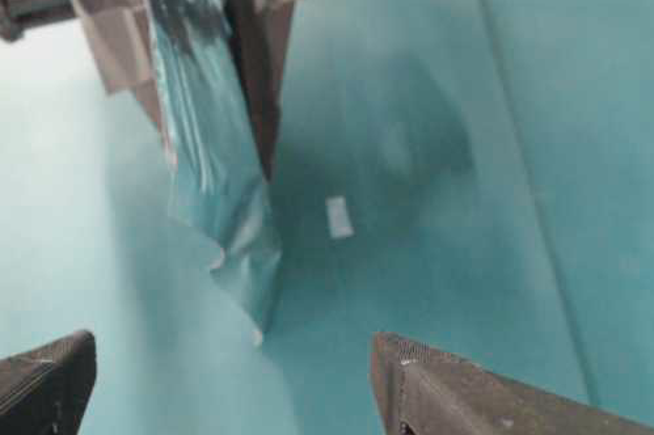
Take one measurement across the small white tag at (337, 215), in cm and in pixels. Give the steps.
Physical span ≈ 2.1 cm
Edges: (332, 196), (343, 239)
Apparent span = √((343 - 332)² + (239 - 196)²) = 44 px
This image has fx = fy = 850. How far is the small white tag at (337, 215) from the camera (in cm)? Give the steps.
Distance from the camera = focal length × physical span / apparent span = 850 × 2.1 / 44 = 40.6 cm
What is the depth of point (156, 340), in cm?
36.7
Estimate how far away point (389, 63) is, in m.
0.399
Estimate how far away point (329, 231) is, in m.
0.378
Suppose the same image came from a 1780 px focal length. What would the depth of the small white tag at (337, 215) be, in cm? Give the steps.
Distance from the camera = focal length × physical span / apparent span = 1780 × 2.1 / 44 = 85.0 cm
